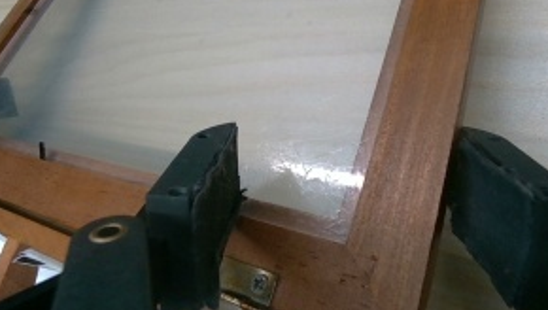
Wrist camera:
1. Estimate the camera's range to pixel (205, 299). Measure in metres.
0.076 m
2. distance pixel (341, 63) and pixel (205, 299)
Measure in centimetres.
11.1 cm
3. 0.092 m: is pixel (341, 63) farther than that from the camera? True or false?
true
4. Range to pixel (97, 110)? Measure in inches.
9.1 in
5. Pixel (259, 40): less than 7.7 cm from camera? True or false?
false
